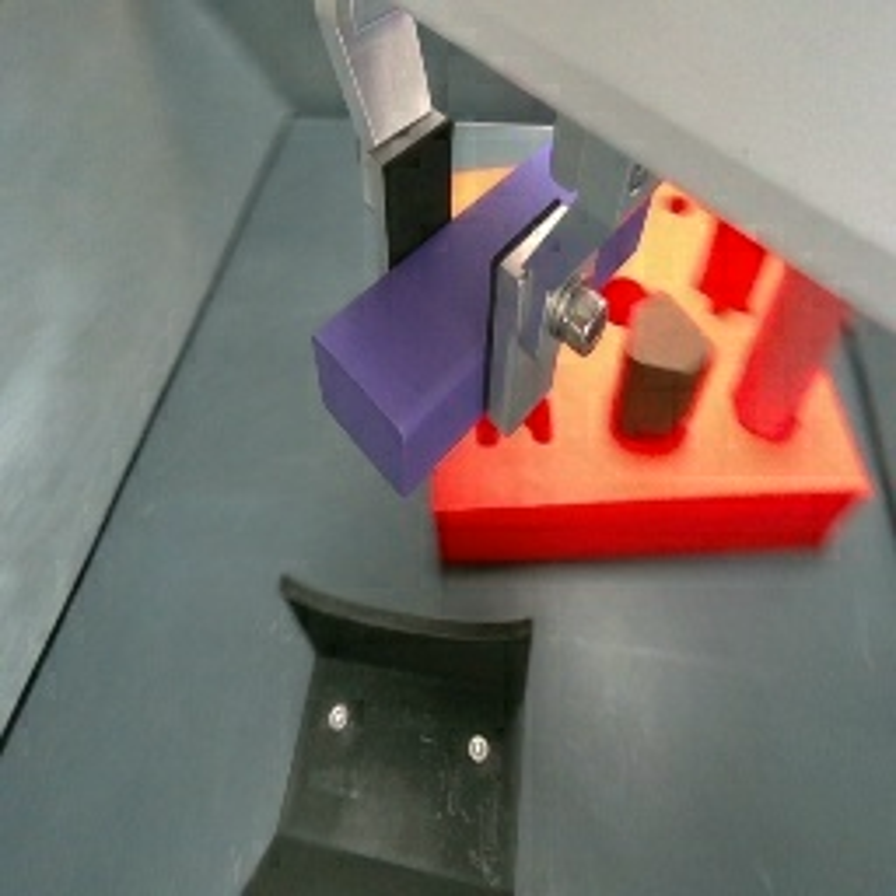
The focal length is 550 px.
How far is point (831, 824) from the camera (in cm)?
26.1
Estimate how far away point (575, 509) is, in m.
0.30
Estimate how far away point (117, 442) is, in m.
0.38
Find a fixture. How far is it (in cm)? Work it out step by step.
Pixel: (407, 736)
Opposite edges: (298, 740), (517, 765)
Size in the image = √((517 − 298)² + (765 − 740)²) = 220 px
True size ≈ 11.6 cm
Depth = focal length × true size ÷ size in the image = 550 × 11.6 ÷ 220 = 29.0 cm
